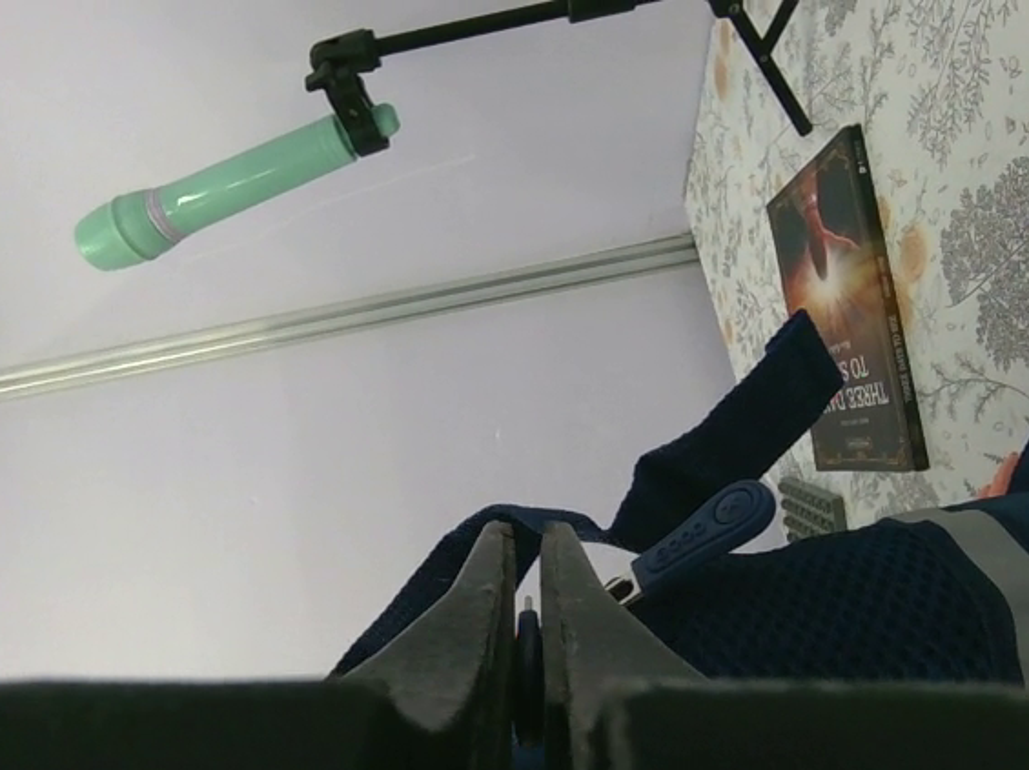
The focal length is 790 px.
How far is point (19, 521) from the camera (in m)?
0.97
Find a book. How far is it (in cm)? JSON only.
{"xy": [827, 232], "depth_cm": 51.6}
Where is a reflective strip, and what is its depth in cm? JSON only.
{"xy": [1026, 583], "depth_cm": 14.5}
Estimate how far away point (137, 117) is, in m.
0.68
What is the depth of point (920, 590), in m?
0.15
